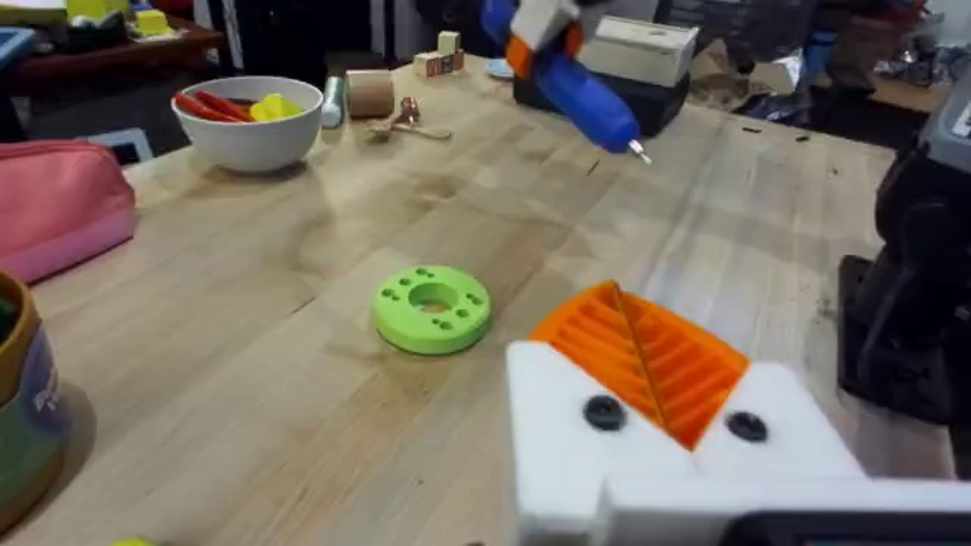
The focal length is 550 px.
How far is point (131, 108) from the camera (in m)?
2.930
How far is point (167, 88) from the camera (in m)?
3.191
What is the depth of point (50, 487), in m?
0.300
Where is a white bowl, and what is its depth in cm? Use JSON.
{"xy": [258, 146], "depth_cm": 55.9}
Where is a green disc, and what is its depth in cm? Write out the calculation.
Position in the image: (433, 308)
Endpoints: (373, 310), (489, 310)
Size in pixels = 489 - 373 = 116 px
Physical size ~ 8.5 cm
Depth = focal length * physical size / size in pixels = 550 * 8.5 / 116 = 40.3 cm
